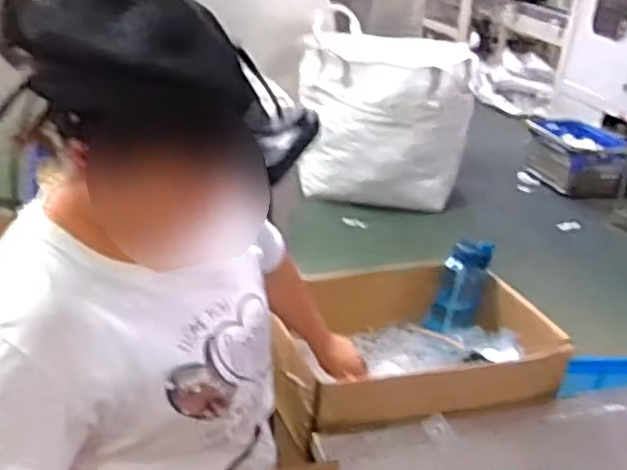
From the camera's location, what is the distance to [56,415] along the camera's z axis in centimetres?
73.5

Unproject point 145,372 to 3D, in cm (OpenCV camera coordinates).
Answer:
(-18.7, 15.6, 78.2)

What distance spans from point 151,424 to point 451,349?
96.8 centimetres

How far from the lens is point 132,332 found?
2.540 feet

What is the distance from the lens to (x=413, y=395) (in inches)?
53.50

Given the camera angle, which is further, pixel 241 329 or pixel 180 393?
pixel 241 329

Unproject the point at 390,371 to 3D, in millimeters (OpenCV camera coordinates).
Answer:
(188, 331, 1641)

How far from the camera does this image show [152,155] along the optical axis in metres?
0.889

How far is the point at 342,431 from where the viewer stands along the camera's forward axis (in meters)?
1.240

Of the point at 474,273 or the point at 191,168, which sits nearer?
the point at 191,168

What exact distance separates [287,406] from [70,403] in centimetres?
66.7

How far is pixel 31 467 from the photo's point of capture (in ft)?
2.381

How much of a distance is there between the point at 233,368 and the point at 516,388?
2.496ft

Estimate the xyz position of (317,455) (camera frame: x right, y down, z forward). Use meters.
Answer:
(0.009, 0.402, 1.234)

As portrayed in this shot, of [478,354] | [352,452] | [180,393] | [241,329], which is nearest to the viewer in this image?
[180,393]

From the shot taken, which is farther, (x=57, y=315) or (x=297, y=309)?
(x=297, y=309)

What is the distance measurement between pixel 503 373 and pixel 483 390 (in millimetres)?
59

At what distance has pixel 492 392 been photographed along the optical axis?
140.7 cm

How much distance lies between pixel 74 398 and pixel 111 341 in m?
0.071

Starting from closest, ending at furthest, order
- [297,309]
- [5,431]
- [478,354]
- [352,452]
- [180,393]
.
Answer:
[5,431], [180,393], [352,452], [297,309], [478,354]

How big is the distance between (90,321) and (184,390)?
0.143 metres

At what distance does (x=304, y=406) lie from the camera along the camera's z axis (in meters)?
1.292

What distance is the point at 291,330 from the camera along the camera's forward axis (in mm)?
1360
